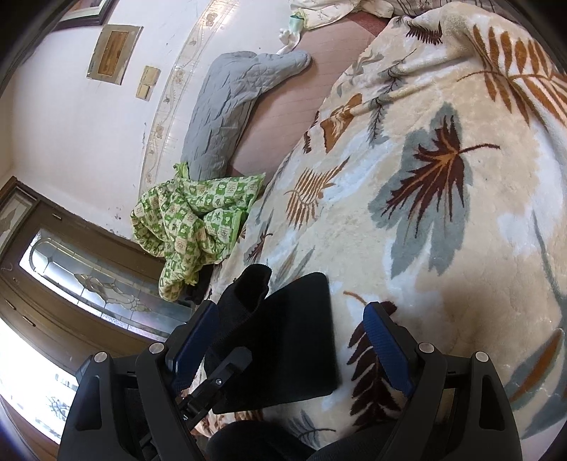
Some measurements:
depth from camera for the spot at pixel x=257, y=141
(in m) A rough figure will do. approximately 0.62 m
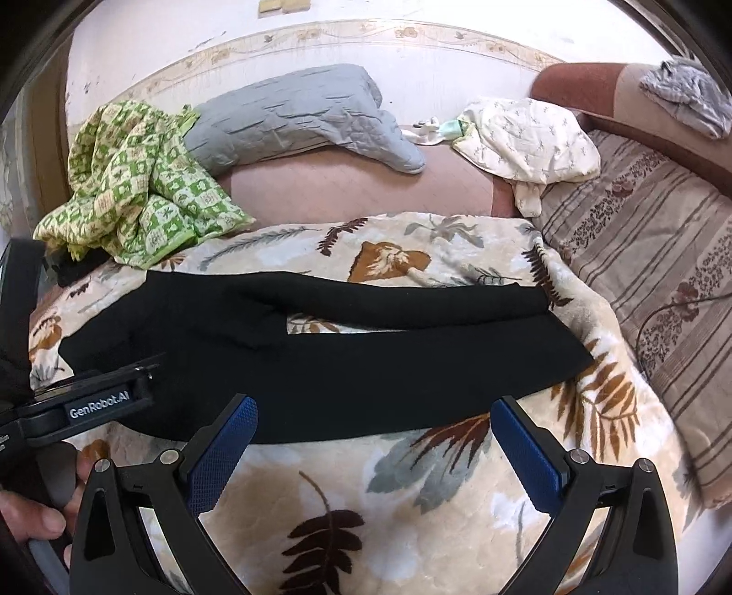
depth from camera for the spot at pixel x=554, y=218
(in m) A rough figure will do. approximately 0.49 m
